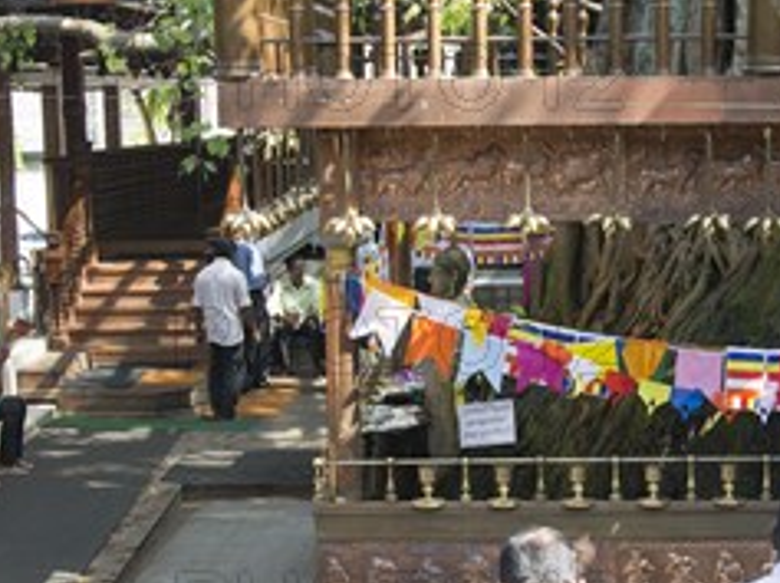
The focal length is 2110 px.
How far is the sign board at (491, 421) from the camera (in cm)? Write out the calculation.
Opposite edges: (457, 424), (517, 424)
Real span ≈ 29.5 cm
Span in pixels = 517 - 457 = 60 px
Distance = focal length × real span / span in pixels = 2110 × 29.5 / 60 = 1037.4 cm
